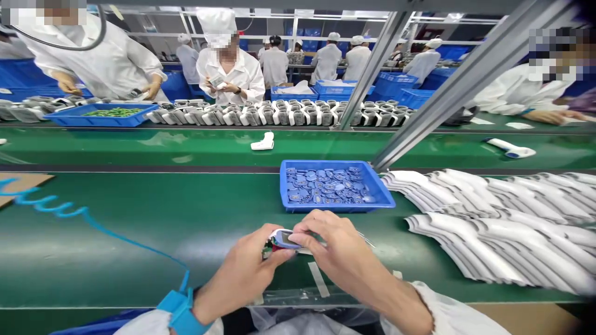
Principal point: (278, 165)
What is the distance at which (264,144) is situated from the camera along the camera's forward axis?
1.812ft

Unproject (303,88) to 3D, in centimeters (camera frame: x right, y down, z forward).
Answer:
(29.9, -122.8, 173.6)

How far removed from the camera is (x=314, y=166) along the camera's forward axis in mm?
452

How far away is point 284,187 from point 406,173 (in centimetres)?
34.1

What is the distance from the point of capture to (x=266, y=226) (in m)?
0.23

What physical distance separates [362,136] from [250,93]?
850 mm

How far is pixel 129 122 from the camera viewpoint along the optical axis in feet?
2.19

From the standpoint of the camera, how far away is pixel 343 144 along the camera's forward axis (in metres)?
0.82

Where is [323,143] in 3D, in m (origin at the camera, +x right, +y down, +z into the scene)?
(0.272, -0.173, 0.879)

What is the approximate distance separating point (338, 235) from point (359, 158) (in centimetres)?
87.0

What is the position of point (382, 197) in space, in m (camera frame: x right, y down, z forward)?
(0.249, 0.103, 0.344)

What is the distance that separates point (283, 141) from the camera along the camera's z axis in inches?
33.73

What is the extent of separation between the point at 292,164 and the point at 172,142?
1.33 meters

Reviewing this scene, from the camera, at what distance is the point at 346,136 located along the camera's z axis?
2.525 ft

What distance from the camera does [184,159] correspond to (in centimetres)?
139.8

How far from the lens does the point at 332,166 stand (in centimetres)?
45.5
